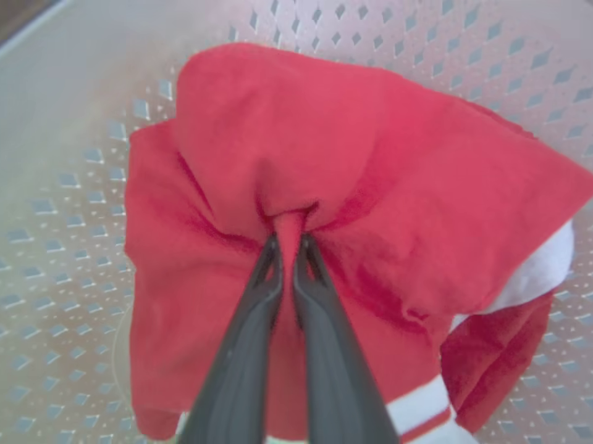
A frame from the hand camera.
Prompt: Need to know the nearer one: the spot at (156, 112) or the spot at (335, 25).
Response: The spot at (156, 112)

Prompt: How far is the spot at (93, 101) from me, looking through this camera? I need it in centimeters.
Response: 20.9 centimeters

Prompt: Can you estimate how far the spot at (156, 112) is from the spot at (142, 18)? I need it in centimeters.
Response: 10.0 centimeters

